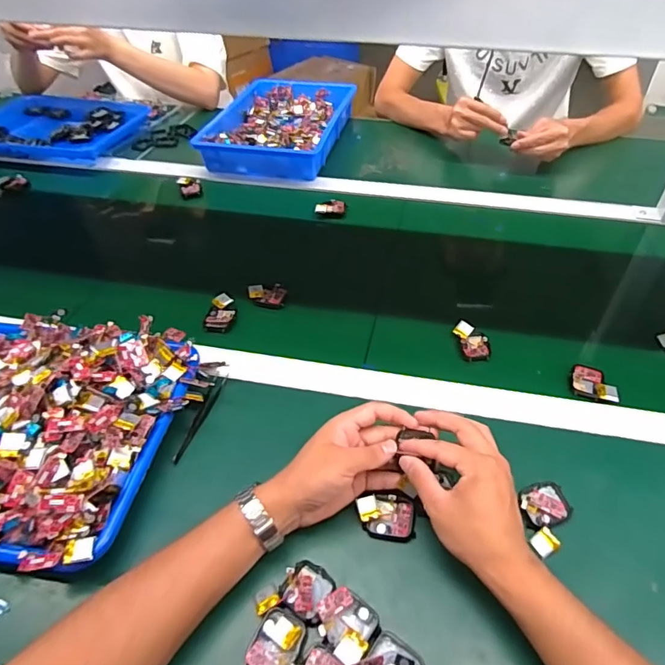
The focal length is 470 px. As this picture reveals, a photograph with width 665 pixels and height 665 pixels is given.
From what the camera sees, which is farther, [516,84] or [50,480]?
[516,84]

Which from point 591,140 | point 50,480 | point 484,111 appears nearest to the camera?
point 50,480

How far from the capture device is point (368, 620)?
0.40 metres

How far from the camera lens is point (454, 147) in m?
1.05

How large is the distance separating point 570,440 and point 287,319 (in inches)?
14.67

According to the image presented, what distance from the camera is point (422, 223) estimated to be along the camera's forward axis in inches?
31.02

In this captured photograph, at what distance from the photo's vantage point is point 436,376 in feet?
1.87

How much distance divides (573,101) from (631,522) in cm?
101.2

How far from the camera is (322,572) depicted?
0.42 meters

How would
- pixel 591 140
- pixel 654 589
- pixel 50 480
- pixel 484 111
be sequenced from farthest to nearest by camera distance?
pixel 591 140 > pixel 484 111 > pixel 50 480 > pixel 654 589

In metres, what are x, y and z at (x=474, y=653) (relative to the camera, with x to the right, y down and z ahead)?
(0.115, 0.256, 0.381)

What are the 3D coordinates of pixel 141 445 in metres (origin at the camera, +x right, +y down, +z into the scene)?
(-0.184, 0.109, 0.486)

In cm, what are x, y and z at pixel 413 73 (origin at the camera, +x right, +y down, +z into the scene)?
(18.3, -58.2, 101.8)

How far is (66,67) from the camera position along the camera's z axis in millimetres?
1184

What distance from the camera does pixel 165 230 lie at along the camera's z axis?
1.40m

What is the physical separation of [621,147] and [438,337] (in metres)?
0.72

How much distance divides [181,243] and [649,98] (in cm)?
238.4

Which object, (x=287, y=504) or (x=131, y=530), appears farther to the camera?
(x=131, y=530)

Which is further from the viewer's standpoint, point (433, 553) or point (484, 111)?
point (484, 111)

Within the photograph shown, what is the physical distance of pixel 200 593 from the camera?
38.6 cm

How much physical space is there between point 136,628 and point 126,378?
9.31 inches

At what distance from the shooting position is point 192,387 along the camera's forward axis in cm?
55.2

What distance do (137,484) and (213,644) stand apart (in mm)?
156
